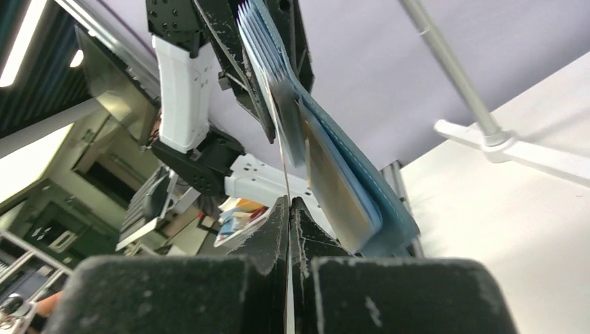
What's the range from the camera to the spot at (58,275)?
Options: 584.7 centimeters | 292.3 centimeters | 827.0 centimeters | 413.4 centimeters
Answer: 292.3 centimeters
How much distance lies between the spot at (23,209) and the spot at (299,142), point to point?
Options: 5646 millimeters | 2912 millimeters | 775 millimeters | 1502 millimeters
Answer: 5646 millimeters
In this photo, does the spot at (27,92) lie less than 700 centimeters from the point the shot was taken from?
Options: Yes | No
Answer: Yes
